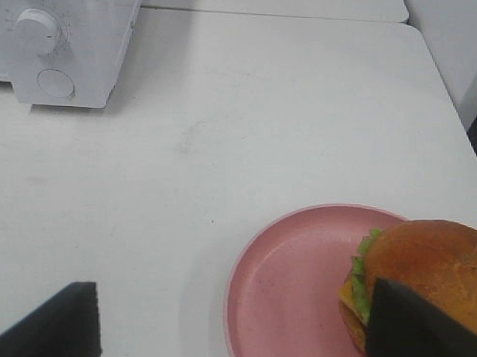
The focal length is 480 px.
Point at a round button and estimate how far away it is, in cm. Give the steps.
Location: (55, 81)
Edge pixels: (38, 81), (74, 85)
Size in the image = √((74 - 38)² + (85 - 81)²) = 36 px
Physical size ≈ 3.6 cm
Distance = focal length · physical size / size in the image = 480 · 3.6 / 36 = 48.0 cm
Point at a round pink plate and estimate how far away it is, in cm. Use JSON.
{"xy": [286, 305], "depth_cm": 37.6}
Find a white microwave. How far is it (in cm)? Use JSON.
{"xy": [71, 40], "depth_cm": 45.1}
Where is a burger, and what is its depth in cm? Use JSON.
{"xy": [439, 282], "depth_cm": 26.9}
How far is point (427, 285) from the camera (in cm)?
27.0
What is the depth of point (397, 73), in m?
0.610
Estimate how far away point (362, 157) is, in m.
0.503
